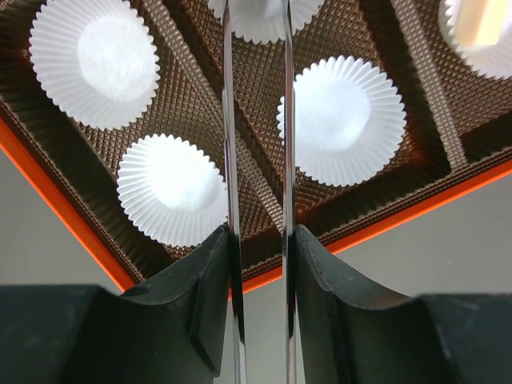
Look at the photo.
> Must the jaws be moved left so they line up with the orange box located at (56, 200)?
Yes.
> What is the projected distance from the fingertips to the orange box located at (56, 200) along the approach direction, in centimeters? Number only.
2.7
